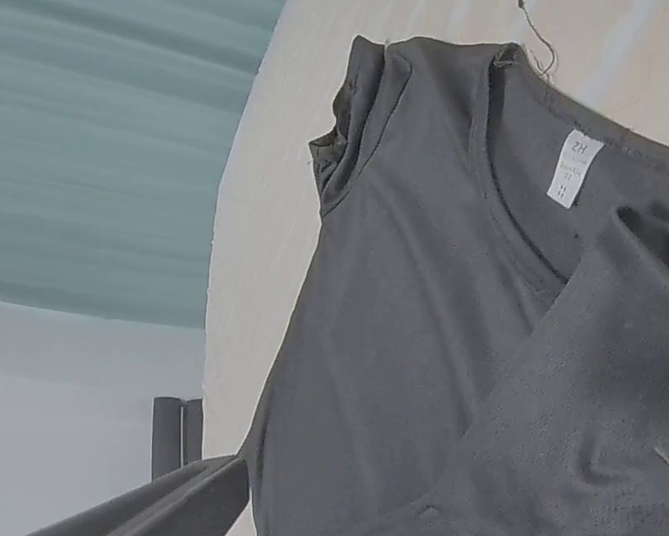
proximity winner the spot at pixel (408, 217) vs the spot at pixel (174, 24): spot at pixel (408, 217)
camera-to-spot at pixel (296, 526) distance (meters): 0.412
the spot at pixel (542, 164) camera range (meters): 0.187
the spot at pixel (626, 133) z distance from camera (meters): 0.144
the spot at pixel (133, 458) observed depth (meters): 2.291
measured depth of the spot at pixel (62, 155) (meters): 1.792
